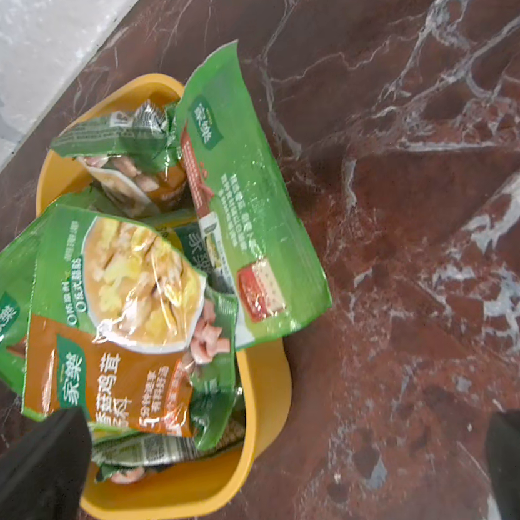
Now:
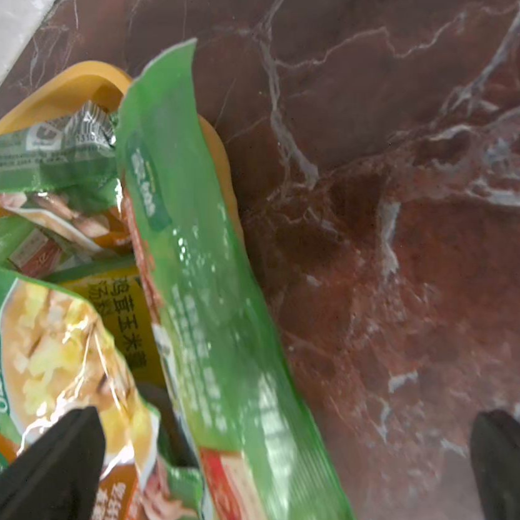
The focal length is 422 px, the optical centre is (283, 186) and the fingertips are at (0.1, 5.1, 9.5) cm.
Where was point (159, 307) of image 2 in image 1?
[209, 199]
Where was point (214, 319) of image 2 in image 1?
[250, 181]
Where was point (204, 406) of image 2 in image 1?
[242, 239]
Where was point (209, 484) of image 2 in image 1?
[242, 294]
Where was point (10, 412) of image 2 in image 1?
[88, 311]
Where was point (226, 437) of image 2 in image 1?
[255, 252]
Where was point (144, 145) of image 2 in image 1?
[204, 100]
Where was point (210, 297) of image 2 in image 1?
[247, 170]
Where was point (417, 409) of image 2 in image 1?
[373, 294]
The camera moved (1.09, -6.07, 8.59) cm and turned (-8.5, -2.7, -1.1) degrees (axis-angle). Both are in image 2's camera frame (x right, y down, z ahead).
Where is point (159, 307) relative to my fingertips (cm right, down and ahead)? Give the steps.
Match in image 1: (209, 199)
Lens distortion: small
With the camera's turn undone = (209, 199) rotated by (8.5, 2.7, 1.1) degrees = (229, 135)
Disparity in y = 135 − 307 = -172 px
Pixels from centre = 135 − 186 = -51 px
Depth = (focal length × move down − pixels from centre × move ahead) / disparity = (422 × (-6.07) − (-51) × 8.59) / (-172) = (-2561.54 − (-438.09)) / (-172) = -2123.45 / (-172) = 12.3 cm
Right of the camera ≈ -3.6 cm
Down from the camera ≈ 3.3 cm
From the fingertips = (right, down, depth) − fingertips = (-3.6, 3.3, 12.3) − (0.1, 5.1, 9.5) = (-3.7, -1.8, 2.8) cm
Between the fingers? no
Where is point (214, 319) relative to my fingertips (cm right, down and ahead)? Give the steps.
Match in image 1: (250, 181)
Lens distortion: small
With the camera's turn undone = (250, 181) rotated by (8.5, 2.7, 1.1) degrees = (270, 117)
Disparity in y = 117 − 319 = -202 px
Pixels from centre = 117 − 186 = -69 px
Depth = (focal length × move down − pixels from centre × move ahead) / disparity = (422 × (-6.07) − (-69) × 8.59) / (-202) = (-2561.54 − (-592.71)) / (-202) = -1968.83 / (-202) = 9.7 cm
Right of the camera ≈ -1.6 cm
Down from the camera ≈ 2.9 cm
From the fingertips = (right, down, depth) − fingertips = (-1.6, 2.9, 9.7) − (0.1, 5.1, 9.5) = (-1.7, -2.2, 0.2) cm
Between the fingers? no
